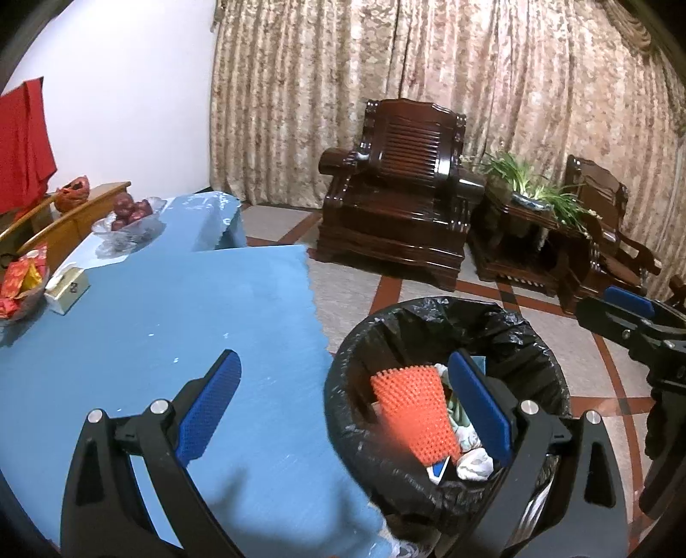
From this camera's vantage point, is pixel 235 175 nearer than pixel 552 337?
No

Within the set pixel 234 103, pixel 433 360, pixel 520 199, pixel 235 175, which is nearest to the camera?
pixel 433 360

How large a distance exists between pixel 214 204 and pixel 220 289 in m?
0.589

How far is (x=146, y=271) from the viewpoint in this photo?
0.486 m

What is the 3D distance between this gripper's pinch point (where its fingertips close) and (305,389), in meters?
0.211

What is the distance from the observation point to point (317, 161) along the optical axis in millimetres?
2066

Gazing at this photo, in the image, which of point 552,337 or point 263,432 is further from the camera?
point 552,337

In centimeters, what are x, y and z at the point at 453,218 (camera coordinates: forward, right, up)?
(122.2, 54.4, 31.6)

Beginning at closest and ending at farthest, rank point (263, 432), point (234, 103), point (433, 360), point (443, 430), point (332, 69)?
point (263, 432) < point (443, 430) < point (433, 360) < point (332, 69) < point (234, 103)

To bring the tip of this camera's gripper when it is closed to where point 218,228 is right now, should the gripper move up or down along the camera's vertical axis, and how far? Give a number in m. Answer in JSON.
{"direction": "up", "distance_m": 0.232}

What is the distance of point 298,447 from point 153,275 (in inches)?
19.12

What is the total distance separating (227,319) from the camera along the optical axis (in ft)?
1.305

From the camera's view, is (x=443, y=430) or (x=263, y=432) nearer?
(x=263, y=432)

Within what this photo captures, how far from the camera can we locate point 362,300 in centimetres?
125.9

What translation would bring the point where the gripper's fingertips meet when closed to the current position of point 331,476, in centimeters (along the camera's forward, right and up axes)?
(8.8, -1.5, -16.6)

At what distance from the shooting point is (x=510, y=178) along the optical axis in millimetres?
1335

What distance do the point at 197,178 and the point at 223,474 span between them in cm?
263.2

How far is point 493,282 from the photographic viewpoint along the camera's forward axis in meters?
1.468

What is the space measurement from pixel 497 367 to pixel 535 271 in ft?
4.705

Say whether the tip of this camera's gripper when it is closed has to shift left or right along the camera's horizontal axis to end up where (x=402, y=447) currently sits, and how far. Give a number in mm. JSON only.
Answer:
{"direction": "right", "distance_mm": 57}

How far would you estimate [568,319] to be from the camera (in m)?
1.193

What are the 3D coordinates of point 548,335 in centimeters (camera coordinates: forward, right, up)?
(108.7, 109.1, -29.1)

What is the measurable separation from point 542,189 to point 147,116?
9.277ft

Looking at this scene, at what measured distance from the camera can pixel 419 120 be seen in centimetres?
152.4

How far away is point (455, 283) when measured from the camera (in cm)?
133.2

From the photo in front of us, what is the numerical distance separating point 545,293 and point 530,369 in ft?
4.995

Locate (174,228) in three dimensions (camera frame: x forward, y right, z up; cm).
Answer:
(68.5, -53.1, 16.6)
